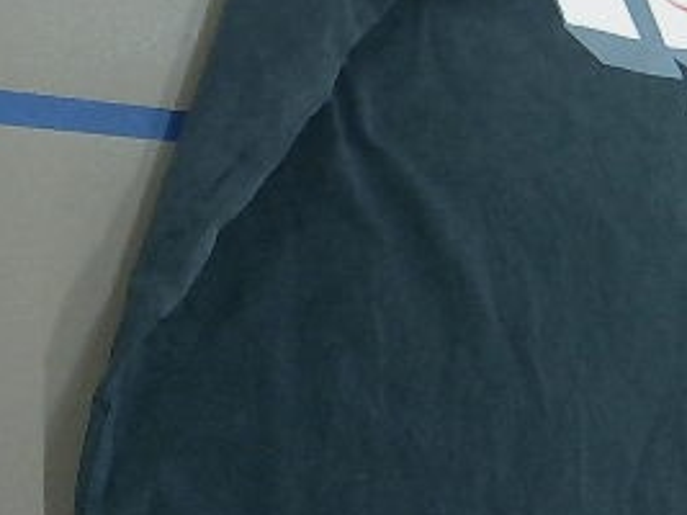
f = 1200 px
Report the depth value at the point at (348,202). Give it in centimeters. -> 38.5 centimeters
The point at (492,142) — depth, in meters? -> 0.421 meters
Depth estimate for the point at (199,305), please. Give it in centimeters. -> 35.2 centimeters
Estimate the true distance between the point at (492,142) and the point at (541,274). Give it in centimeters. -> 4.8 centimeters
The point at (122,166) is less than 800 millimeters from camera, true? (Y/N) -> Y
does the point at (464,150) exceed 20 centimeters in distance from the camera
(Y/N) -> Y
